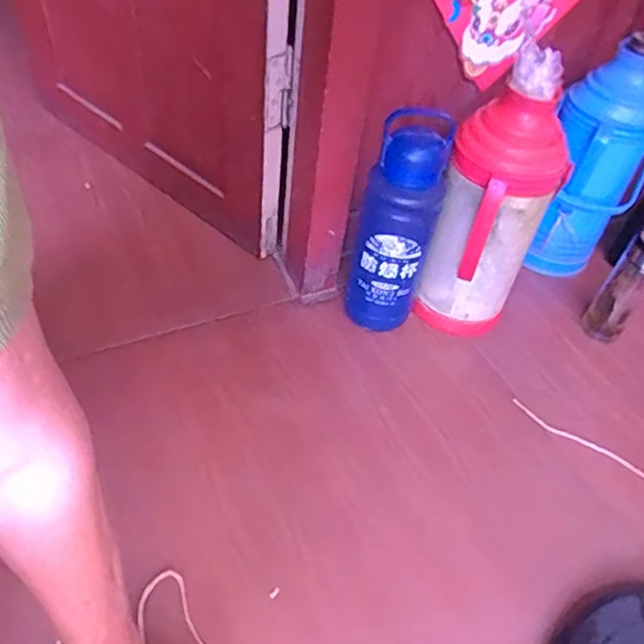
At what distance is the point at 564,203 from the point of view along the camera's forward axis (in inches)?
34.98

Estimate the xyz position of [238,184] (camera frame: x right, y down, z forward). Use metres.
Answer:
(-0.128, -0.211, 0.901)

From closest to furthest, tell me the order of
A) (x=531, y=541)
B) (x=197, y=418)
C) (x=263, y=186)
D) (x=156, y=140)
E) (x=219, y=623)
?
(x=219, y=623) → (x=531, y=541) → (x=197, y=418) → (x=263, y=186) → (x=156, y=140)

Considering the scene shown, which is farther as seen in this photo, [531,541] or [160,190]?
[160,190]

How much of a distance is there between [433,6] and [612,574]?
71.4cm

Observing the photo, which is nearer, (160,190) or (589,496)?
(589,496)

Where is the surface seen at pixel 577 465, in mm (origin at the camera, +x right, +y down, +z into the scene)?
(346, 194, 754)

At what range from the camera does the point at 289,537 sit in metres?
0.652

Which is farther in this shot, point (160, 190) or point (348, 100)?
point (160, 190)

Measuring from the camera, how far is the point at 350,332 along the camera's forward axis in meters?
0.886

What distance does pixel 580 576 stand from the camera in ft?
2.061

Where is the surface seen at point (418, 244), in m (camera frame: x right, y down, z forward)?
(0.125, -0.101, 0.750)

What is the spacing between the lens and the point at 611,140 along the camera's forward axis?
0.839 meters

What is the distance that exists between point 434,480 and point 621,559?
0.761 feet

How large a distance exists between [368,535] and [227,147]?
587 mm

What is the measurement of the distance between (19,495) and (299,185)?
592 millimetres

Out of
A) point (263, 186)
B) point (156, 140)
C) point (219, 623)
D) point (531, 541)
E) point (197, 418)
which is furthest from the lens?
point (156, 140)

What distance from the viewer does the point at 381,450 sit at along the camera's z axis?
2.449ft

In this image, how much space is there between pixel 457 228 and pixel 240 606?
0.536 m

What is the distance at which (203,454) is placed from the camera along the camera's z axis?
0.711 meters

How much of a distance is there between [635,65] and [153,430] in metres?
0.787

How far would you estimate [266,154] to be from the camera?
85.0 centimetres

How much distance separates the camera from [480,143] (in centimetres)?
71.7
